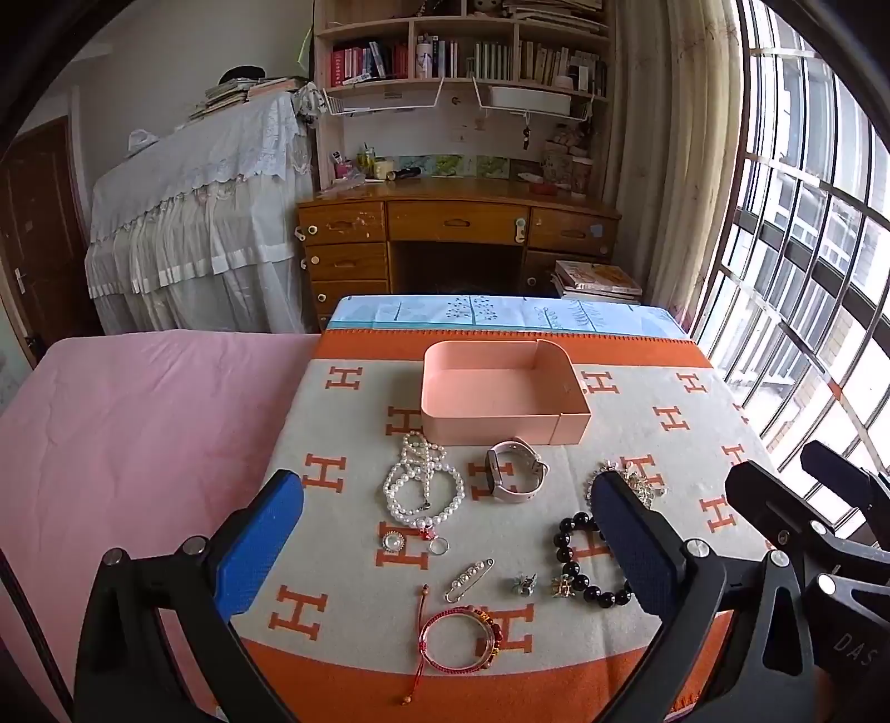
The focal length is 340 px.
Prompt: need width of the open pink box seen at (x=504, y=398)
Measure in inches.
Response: It's about 7.6 inches across.

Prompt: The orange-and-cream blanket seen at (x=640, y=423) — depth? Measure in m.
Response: It's about 0.380 meters away.

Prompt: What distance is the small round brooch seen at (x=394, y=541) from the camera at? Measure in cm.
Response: Approximately 27.9 centimeters.

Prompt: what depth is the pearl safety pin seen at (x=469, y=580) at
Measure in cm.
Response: Roughly 25.2 centimeters from the viewpoint.

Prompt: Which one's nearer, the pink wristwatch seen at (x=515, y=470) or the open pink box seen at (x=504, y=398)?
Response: That's the pink wristwatch.

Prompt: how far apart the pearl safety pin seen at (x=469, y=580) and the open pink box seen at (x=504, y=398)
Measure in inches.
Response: That's roughly 8.8 inches.

